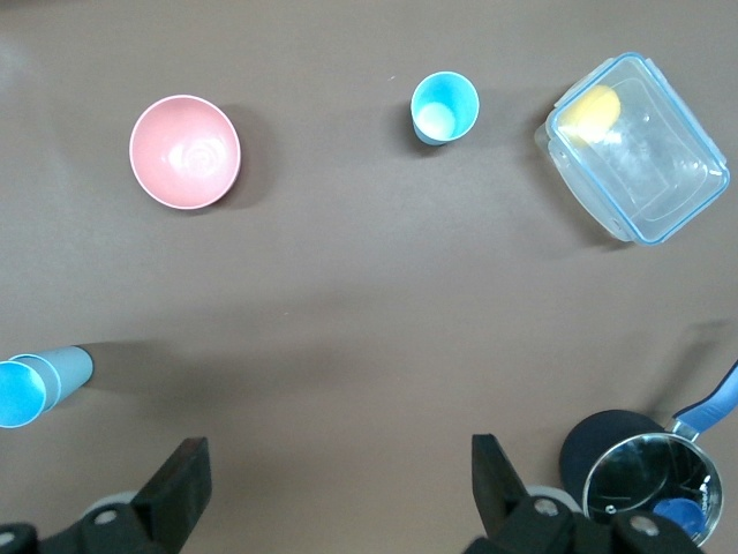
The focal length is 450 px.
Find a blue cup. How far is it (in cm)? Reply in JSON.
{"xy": [444, 104], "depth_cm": 56.9}
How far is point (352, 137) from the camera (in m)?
0.581
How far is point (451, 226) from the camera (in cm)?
59.4
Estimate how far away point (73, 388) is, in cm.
56.5
